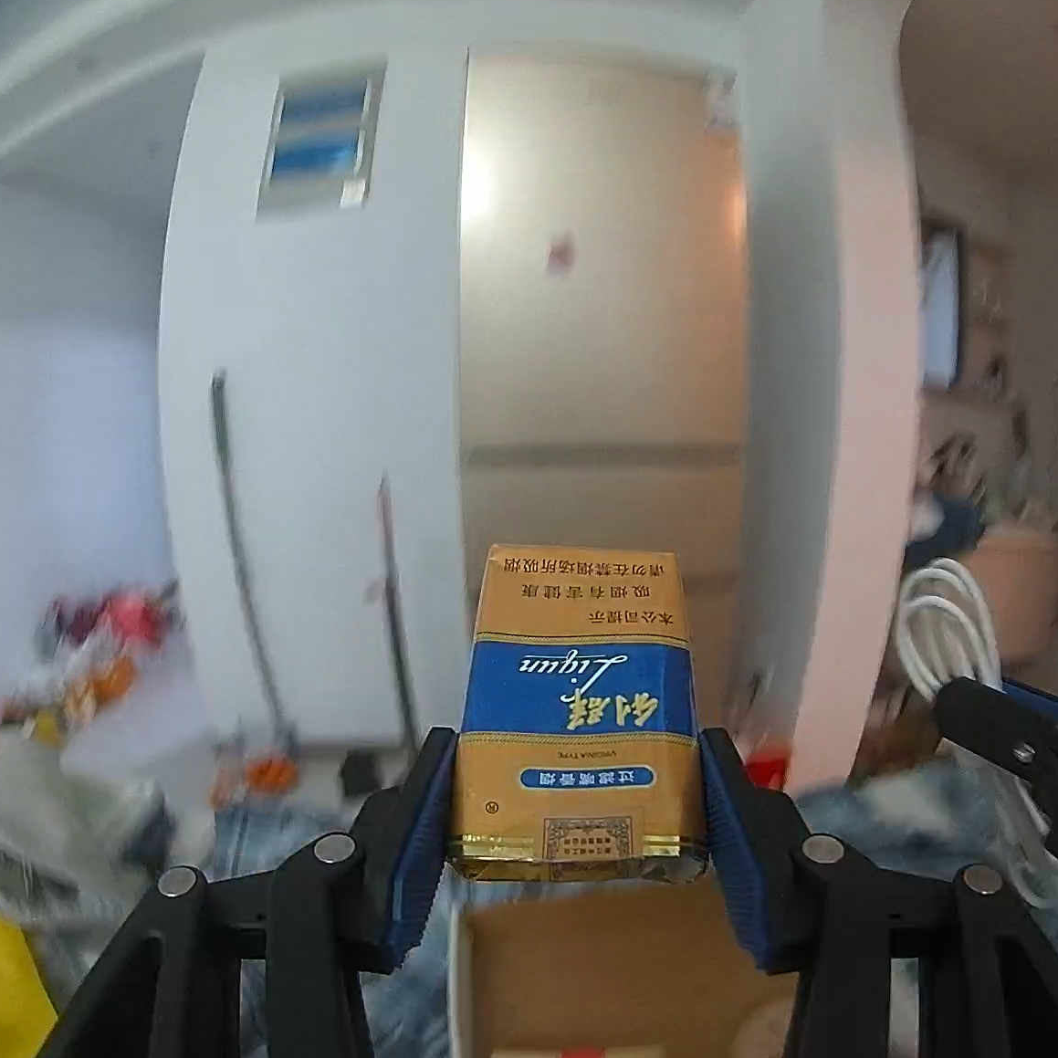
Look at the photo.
[request] Planning a pinch grasp: is the cardboard box located at x=576, y=780 narrower than the 0.07 m finger gap? Write 1 for yes and 0 for no.
[reply] 1
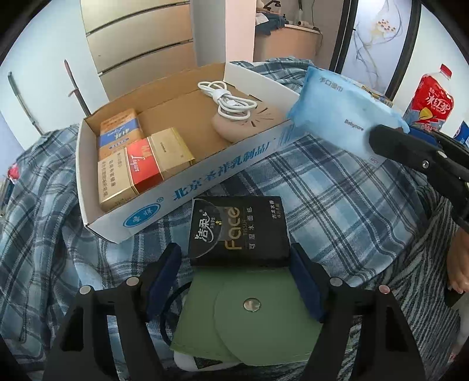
[request] Planning a pinch grasp: is the black tissue packet narrower than the 0.1 m finger gap? Write 1 for yes and 0 for no.
[reply] 1
